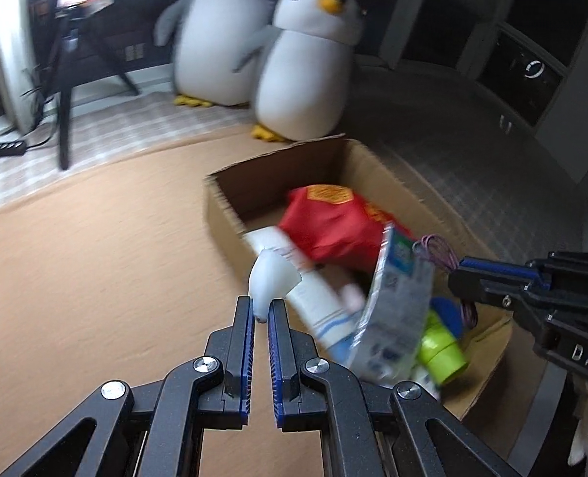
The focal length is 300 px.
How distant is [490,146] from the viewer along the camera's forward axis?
625 mm

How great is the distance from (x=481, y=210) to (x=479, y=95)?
0.931 metres

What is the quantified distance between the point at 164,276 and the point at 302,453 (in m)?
0.179

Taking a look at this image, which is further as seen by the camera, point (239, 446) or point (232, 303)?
point (232, 303)

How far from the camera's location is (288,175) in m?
0.289

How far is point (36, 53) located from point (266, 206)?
39.2 centimetres

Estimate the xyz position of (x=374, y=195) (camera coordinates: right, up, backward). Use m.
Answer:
(0.087, 0.045, -0.309)

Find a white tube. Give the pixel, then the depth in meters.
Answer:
[307, 290], 0.219 meters

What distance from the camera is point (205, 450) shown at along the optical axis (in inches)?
6.34

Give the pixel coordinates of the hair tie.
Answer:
(436, 251)

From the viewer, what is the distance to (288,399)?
0.239 feet

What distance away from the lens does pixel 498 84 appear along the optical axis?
41.17 inches

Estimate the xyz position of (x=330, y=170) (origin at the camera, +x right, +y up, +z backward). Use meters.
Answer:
(0.042, 0.076, -0.331)

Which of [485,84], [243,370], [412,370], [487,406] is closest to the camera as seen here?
[243,370]

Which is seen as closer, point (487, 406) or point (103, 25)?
point (487, 406)

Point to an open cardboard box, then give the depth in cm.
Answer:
(225, 212), 20.5 cm

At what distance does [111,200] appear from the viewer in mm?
258

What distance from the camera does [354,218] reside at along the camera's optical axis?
230 millimetres

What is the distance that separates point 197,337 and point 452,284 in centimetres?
17.9

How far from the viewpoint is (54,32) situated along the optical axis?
0.206 meters
